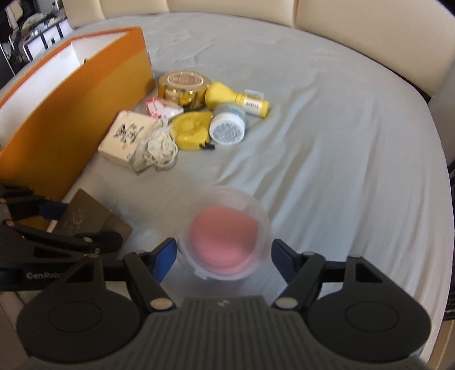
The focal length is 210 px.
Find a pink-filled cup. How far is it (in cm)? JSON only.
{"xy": [225, 239], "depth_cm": 13.3}
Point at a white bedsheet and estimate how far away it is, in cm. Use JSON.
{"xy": [343, 165], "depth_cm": 22.1}
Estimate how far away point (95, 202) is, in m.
0.16
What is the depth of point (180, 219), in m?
0.20
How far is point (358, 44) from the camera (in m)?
0.38
